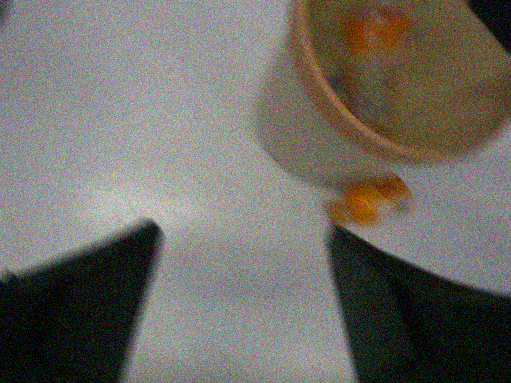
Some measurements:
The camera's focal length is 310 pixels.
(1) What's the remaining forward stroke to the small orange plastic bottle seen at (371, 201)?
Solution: 201 mm
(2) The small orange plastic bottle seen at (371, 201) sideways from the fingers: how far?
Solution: 173 mm to the right
